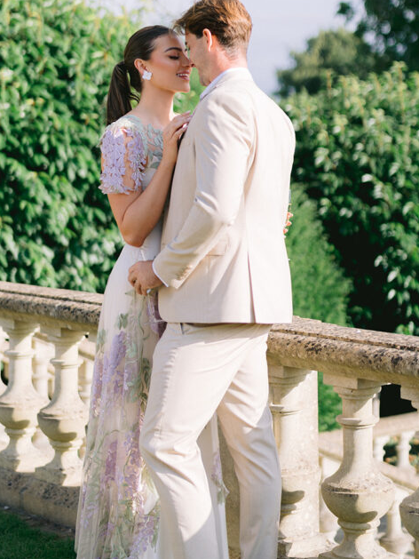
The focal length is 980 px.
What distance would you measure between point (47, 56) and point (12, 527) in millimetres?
4289

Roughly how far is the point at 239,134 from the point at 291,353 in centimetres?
85

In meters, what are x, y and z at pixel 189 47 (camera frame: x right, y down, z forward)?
(-0.06, -0.72, 3.00)

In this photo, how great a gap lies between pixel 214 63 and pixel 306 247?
18.6 ft

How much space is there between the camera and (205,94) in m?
2.86

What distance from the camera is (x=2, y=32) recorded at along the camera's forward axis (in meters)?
7.33

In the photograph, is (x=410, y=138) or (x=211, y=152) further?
(x=410, y=138)

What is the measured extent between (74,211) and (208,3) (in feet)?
15.2

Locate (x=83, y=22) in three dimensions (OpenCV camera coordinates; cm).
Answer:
(-101, -205, 770)

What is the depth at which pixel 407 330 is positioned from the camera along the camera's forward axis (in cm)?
874

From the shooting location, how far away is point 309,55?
1978 inches

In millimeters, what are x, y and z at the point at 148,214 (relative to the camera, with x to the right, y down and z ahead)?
(-196, -209, 3135)

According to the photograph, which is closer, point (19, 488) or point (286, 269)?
point (286, 269)

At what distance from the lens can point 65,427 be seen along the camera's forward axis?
13.7 ft

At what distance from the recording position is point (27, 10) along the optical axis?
7.43m

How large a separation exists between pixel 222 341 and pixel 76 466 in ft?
5.26

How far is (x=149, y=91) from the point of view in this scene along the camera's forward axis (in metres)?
3.33

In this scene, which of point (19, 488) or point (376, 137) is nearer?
point (19, 488)

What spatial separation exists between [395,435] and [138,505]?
18.1ft

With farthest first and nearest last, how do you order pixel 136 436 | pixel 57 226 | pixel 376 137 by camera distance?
pixel 376 137 > pixel 57 226 > pixel 136 436

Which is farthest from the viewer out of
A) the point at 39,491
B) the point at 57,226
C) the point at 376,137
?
the point at 376,137

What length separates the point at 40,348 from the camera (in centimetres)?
669

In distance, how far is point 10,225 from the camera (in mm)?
7231
